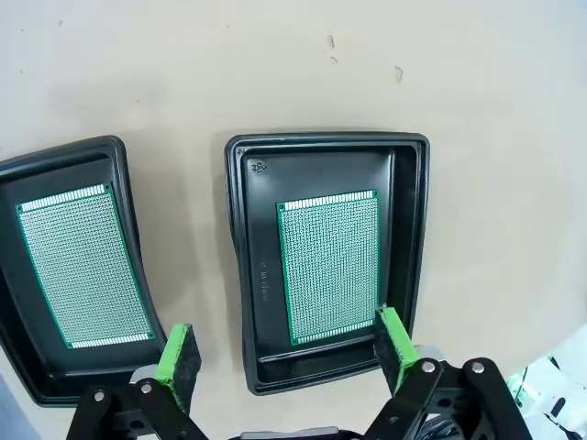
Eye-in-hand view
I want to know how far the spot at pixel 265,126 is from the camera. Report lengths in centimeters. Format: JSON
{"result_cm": 21.1}
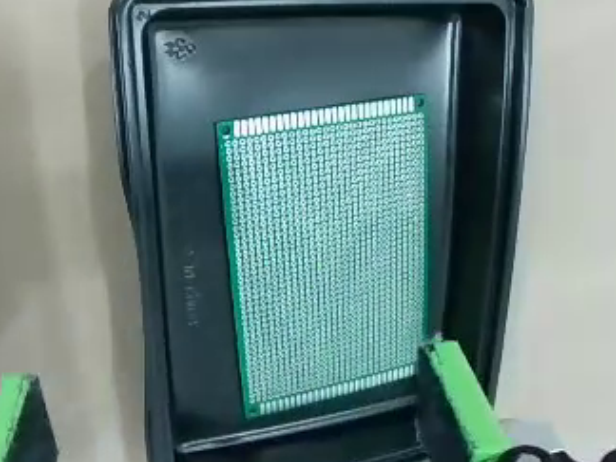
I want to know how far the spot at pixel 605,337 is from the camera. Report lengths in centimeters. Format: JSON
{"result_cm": 33.7}
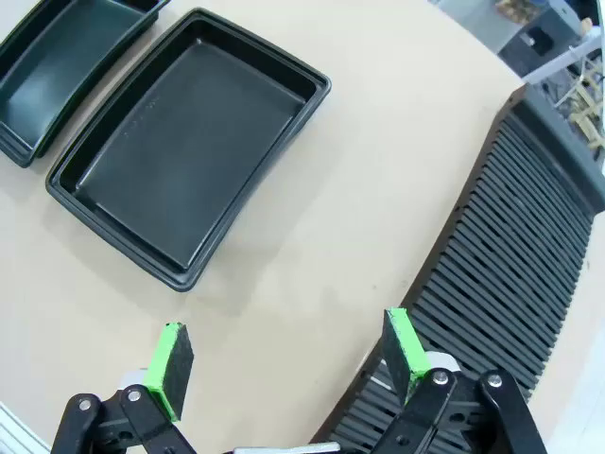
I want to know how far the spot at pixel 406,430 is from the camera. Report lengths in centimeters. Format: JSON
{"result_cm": 7.2}
